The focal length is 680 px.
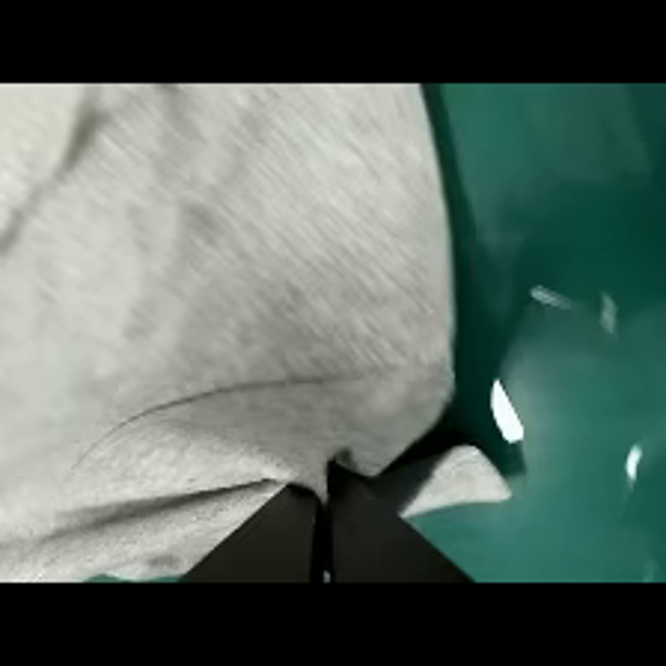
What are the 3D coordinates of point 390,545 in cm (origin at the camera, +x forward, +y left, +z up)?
(11.8, -1.8, -3.1)

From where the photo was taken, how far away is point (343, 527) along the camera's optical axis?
0.13 meters

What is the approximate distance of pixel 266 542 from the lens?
0.397 ft

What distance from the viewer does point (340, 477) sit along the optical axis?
15.4cm

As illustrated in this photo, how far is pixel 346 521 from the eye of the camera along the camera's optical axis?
0.13 meters

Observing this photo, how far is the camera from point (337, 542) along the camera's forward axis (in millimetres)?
123

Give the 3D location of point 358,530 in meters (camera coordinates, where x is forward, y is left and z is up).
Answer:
(0.126, -0.013, -0.030)

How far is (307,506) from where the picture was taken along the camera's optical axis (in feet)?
0.45

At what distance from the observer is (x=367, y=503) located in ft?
0.45

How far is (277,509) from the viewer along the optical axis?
13.6 cm

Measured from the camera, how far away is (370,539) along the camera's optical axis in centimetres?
12.1
